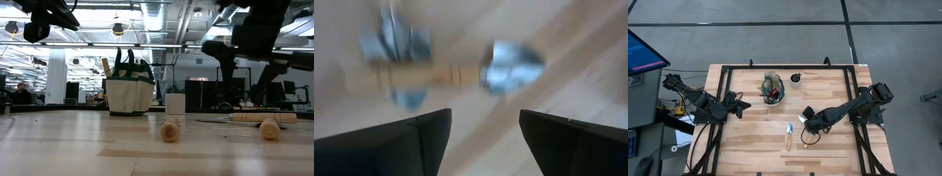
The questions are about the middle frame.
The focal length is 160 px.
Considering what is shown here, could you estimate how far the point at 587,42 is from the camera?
17.9cm

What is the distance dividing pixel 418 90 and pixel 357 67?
48 mm

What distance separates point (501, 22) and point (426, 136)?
0.380 ft

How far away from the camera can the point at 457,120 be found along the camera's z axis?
167 mm

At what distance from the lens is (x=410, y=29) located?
120 mm

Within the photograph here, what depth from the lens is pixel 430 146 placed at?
0.240ft

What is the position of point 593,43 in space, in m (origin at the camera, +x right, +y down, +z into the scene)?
(0.142, -0.052, 0.182)

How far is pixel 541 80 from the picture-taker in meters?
0.180

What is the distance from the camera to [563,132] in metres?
0.069

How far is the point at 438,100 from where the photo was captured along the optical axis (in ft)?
0.497

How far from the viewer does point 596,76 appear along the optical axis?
207mm

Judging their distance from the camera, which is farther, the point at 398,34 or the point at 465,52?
the point at 465,52

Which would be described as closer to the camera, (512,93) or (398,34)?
(398,34)

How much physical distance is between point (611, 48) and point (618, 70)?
0.140 ft

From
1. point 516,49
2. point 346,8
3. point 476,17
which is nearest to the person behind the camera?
point 346,8

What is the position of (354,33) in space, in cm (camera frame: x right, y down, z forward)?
(-8.2, -3.9, 11.0)

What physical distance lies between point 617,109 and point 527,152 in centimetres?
16.9

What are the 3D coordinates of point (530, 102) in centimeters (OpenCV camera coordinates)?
(7.1, 1.7, 18.9)

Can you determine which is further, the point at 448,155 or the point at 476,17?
the point at 448,155

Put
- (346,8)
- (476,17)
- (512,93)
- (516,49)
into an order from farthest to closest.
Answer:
1. (512,93)
2. (516,49)
3. (476,17)
4. (346,8)

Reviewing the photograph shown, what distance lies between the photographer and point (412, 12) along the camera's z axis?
11.6cm

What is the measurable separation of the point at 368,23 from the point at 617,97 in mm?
327

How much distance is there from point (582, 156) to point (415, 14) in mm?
130
